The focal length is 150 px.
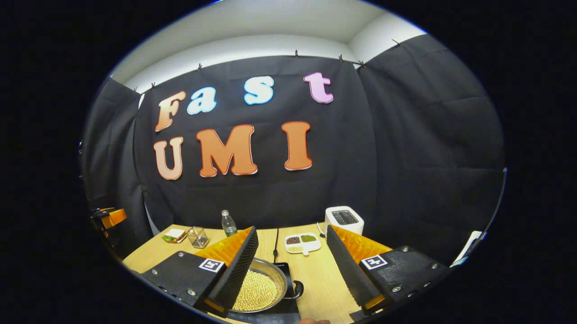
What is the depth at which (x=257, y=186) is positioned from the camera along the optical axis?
797mm

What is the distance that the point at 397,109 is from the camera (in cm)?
65.1

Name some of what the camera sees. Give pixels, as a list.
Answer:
- dark cooktop (288,310)
- pot (259,288)

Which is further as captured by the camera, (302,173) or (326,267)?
(302,173)

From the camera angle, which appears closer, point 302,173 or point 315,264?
point 315,264

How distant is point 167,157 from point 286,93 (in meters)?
0.92

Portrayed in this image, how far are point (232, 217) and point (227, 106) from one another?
0.77 meters

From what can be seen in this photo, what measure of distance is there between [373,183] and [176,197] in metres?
1.37

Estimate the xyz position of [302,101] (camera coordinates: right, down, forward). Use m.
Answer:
(0.080, -0.439, 0.794)

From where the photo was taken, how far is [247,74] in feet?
2.46

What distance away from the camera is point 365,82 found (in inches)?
32.57

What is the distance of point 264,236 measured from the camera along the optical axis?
2.158 feet

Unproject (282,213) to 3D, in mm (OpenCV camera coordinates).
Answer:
(-39, 330, 820)

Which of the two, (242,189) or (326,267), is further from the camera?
(242,189)

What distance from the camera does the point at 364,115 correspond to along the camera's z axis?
0.84 metres

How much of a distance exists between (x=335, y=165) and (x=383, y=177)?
355 mm

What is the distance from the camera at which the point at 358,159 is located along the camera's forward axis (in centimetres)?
84.3

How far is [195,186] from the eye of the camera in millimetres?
756
